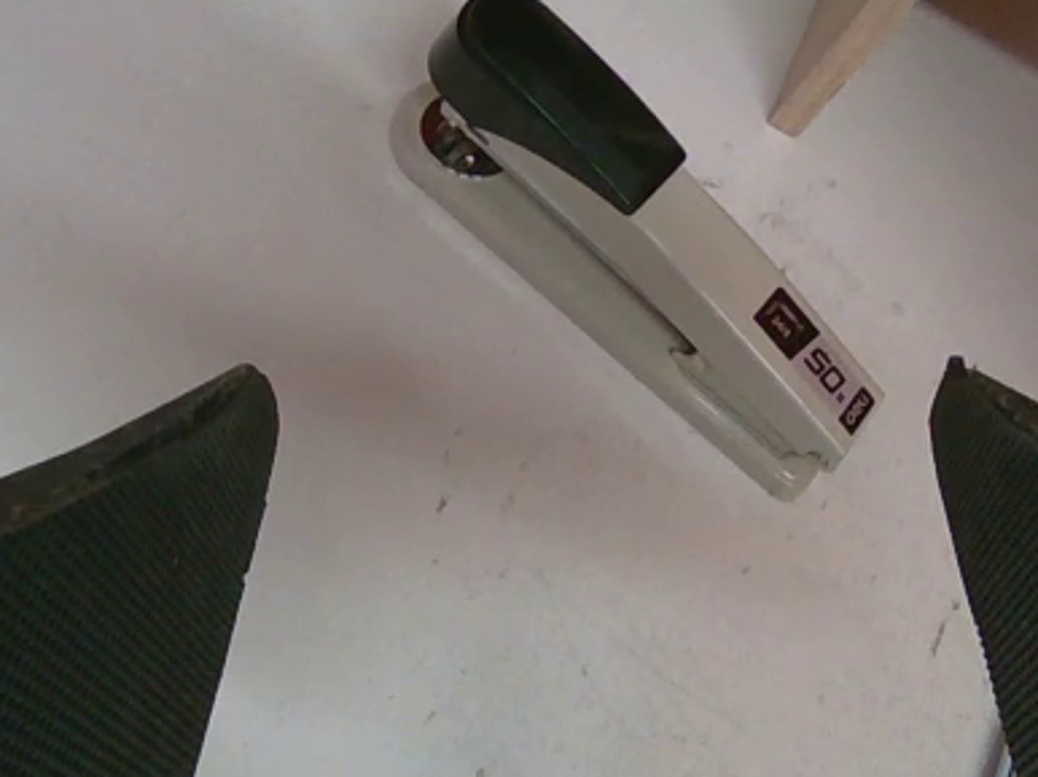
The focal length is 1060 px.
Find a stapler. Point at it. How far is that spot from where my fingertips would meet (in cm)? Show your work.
Where the fingertips would meet: pixel (601, 390), depth ≈ 14.9 cm
Stapler: pixel (539, 149), depth ≈ 25.2 cm
Forward = object depth - fingertip depth = 25.2 - 14.9 = 10.3 cm
Right of the fingertips ≈ -1.6 cm
Down from the fingertips ≈ -4.5 cm
Total distance = √(forward² + right² + down²) = √(10.3² + (-1.6)² + (-4.5)²) = 11.4 cm
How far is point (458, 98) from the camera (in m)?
0.254
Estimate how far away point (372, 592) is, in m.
0.240
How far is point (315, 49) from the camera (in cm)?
29.8
